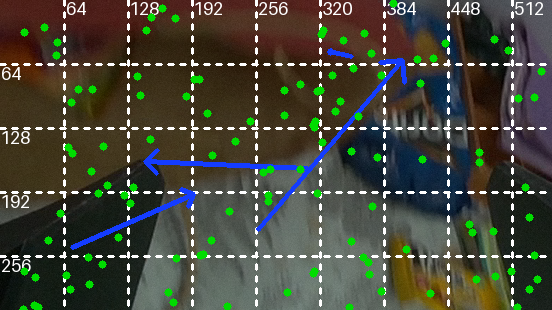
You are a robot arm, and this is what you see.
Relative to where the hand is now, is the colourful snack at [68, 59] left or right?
left

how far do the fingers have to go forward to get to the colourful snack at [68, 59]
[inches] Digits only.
6.4

